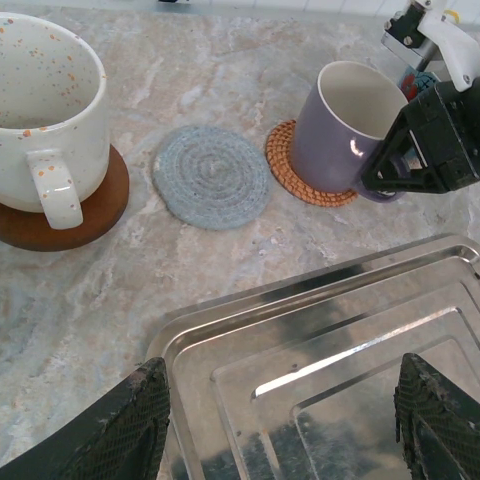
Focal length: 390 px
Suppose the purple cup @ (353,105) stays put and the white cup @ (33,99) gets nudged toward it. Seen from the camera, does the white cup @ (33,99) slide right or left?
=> Right.
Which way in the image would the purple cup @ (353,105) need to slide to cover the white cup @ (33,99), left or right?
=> Left.
